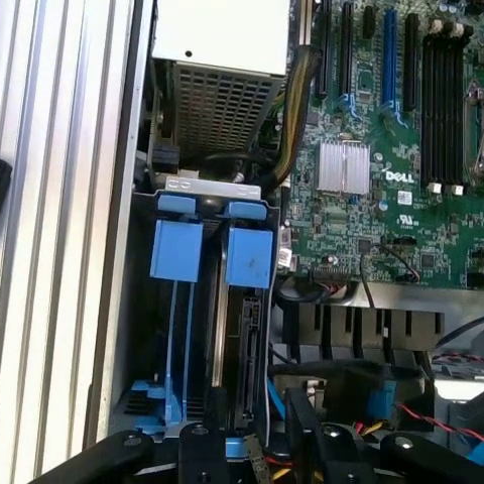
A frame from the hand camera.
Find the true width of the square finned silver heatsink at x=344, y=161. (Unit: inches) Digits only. 1.7
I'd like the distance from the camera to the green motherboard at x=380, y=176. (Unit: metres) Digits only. 0.337
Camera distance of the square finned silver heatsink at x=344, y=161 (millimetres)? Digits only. 326
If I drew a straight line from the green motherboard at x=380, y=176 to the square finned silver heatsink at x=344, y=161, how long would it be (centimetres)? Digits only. 3.8
